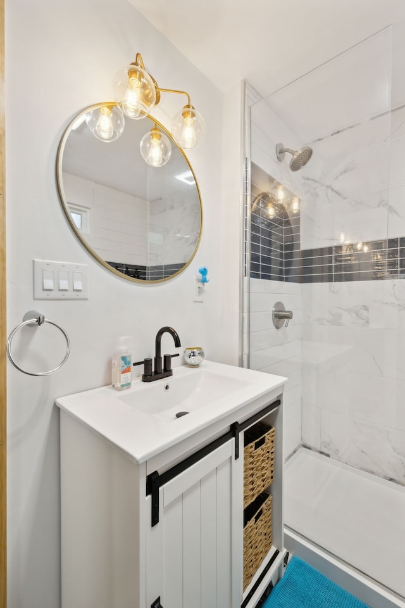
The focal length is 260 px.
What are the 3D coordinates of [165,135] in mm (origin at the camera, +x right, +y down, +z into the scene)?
(-173, -789, 1235)

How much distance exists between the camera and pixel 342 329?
1.62 metres

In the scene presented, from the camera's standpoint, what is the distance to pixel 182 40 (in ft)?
4.29

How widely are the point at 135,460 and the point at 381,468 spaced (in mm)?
1692

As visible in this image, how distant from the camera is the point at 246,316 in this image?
1565 millimetres

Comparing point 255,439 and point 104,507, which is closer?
point 104,507

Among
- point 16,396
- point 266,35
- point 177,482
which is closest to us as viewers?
point 177,482

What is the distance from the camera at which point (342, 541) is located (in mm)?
1244

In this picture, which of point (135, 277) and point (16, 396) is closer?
point (16, 396)

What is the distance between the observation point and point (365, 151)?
1.39 meters

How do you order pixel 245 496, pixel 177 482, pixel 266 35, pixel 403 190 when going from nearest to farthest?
1. pixel 177 482
2. pixel 245 496
3. pixel 266 35
4. pixel 403 190

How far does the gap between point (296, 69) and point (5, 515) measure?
233 centimetres

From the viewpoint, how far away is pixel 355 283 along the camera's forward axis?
1.51 m

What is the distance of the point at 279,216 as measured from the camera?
1.68 m

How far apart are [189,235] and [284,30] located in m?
1.06

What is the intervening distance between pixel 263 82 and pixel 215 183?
2.16 ft

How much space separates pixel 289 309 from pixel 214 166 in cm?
101

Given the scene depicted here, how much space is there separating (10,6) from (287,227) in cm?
149

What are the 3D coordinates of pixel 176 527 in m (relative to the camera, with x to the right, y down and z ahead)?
(-0.07, 0.57, 0.68)

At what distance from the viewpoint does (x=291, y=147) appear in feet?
5.42

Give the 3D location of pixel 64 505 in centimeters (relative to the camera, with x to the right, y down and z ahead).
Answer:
(-45, 66, 86)

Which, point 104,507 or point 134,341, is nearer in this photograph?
point 104,507

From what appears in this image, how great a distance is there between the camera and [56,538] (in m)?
0.88
